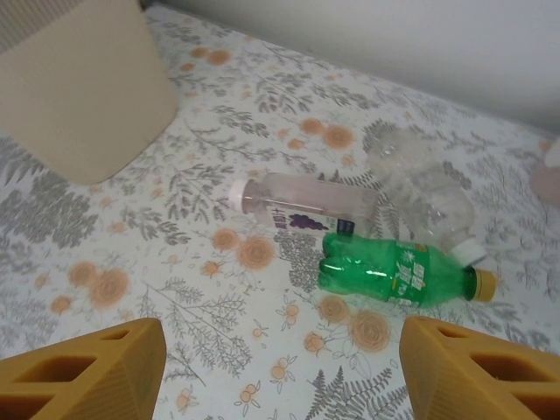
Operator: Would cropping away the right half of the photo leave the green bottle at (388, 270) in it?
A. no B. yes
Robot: A.
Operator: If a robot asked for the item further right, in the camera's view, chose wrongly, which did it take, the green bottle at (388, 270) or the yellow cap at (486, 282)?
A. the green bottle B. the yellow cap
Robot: A.
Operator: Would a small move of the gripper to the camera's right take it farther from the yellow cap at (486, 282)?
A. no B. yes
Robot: A.
